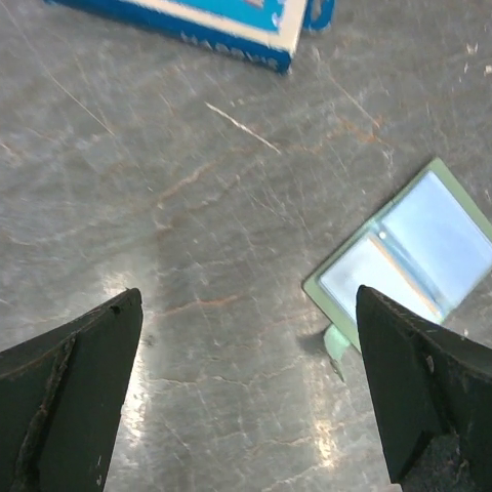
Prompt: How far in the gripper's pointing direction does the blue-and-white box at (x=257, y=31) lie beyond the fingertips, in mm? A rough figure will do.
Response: 224 millimetres

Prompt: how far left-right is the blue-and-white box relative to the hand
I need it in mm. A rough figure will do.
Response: 6 millimetres to the right

